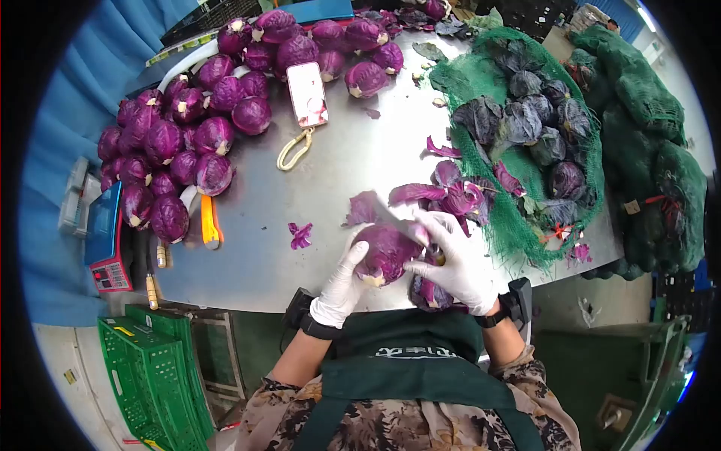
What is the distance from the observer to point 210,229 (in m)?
0.413

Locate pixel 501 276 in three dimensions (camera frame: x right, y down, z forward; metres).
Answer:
(0.275, 0.104, 0.424)

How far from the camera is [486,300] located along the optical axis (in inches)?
10.94

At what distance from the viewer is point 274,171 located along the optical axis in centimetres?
46.8

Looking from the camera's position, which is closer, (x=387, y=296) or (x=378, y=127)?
(x=387, y=296)

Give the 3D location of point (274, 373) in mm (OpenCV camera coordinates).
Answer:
(-152, 231, 285)

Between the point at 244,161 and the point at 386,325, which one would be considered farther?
the point at 244,161

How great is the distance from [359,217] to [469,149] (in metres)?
0.279

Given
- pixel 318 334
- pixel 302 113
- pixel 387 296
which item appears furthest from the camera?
pixel 302 113

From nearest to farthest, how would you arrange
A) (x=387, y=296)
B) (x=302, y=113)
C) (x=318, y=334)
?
(x=318, y=334)
(x=387, y=296)
(x=302, y=113)

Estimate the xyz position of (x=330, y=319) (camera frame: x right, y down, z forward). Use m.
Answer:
(-0.059, 0.133, 0.308)

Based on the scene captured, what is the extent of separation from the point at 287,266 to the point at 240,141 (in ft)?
1.131

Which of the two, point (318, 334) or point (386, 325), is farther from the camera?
point (386, 325)

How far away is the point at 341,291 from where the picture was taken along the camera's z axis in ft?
1.009

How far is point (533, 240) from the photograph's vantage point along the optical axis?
39.6cm

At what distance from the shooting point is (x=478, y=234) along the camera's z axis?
1.489ft

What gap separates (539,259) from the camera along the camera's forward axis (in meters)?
0.381

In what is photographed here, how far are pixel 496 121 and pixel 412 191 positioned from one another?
25.9 cm

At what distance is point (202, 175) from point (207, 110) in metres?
0.240

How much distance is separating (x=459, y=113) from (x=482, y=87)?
214 millimetres

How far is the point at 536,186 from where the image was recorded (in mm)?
477

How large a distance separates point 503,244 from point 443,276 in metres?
0.222

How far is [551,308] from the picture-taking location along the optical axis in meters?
1.118
